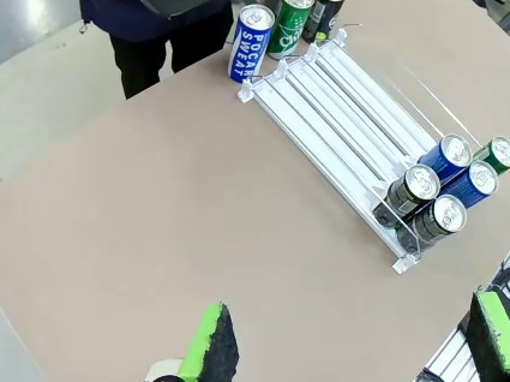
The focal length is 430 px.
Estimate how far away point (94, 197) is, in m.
0.546
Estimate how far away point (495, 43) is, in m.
0.968
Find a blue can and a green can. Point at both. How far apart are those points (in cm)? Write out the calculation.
Blue can: at (256, 18), depth ≈ 59.4 cm
Green can: at (297, 6), depth ≈ 62.4 cm
Offset across the image ≈ 6.5 cm
Depth offset = 62.4 - 59.4 = 3.0 cm
Distance = √(offset across the image² + depth offset²) = √(6.5² + 3.0²) = 7.2 cm
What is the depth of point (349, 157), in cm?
69.0
